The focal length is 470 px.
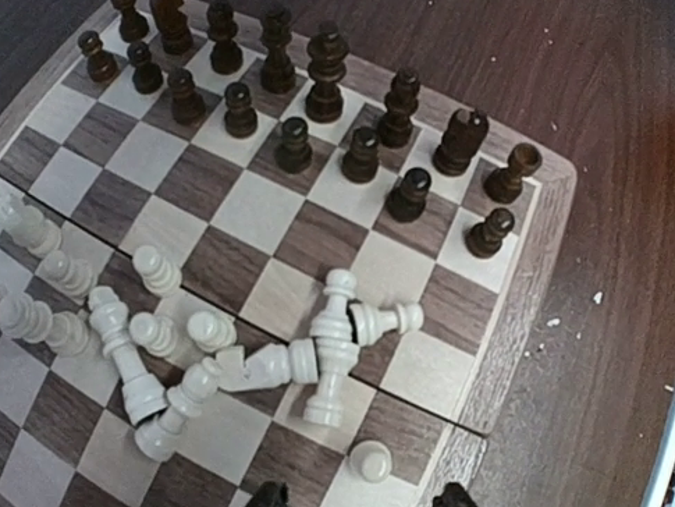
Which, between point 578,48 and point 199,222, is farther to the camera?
point 578,48

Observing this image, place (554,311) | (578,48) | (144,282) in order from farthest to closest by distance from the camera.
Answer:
1. (578,48)
2. (554,311)
3. (144,282)

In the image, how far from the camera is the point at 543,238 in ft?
0.66

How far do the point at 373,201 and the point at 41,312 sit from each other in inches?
5.49

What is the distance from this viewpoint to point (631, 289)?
223 mm

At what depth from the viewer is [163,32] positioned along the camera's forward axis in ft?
0.68

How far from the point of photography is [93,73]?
20.8cm

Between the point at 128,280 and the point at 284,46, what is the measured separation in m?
0.12

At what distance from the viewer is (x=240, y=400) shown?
0.17 meters

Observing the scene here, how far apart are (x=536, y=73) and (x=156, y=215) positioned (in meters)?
0.24

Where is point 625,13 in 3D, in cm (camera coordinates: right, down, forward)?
(23.9, -20.4, 30.7)

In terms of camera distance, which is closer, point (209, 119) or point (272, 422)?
point (272, 422)

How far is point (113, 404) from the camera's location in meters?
0.16

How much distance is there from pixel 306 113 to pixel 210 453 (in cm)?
15.2

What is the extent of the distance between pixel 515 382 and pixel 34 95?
287 millimetres

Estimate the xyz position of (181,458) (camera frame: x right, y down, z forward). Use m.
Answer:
(-0.060, 0.077, 0.160)

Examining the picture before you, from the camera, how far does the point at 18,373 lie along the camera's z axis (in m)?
0.16

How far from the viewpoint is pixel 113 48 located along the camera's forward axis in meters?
0.22

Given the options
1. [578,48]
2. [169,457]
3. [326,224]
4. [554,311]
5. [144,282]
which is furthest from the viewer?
[578,48]

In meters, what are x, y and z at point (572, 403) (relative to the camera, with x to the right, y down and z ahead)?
(0.114, 0.073, 0.201)

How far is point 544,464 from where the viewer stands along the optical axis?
19.0cm

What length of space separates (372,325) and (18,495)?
165 millimetres

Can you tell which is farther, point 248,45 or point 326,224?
point 248,45
